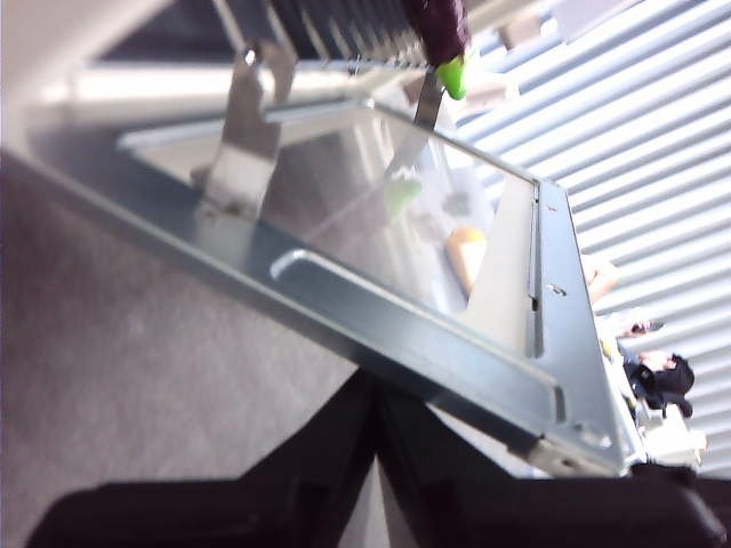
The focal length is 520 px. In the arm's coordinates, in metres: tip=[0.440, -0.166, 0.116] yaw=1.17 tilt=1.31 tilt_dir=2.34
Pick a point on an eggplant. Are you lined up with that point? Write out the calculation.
Eggplant: pixel (442, 23)
Going straight down, the gripper lands at: (378, 399)
Error right in the picture ~ 0.030 m
Error up in the picture ~ 0.237 m
Picture right, in the arm's axes = (cos(yaw), sin(yaw)) = (cos(1.17), sin(1.17)) = (0.390, 0.921)
Picture up, in the arm's axes = (-sin(yaw), cos(yaw)) = (-0.921, 0.390)
Move = error right * picture right + error up * picture up = 0.030 * (0.390, 0.921) + 0.237 * (-0.921, 0.390) = (-0.207, 0.120) m
New position = tip + move = (0.440, -0.166) + (-0.207, 0.120) = (0.233, -0.046) m
Distance to move = sqrt((-0.207)**2 + 0.120**2) = 0.239 m
Lined up (within 0.02 m)? 0.239 >= 0.02, so no
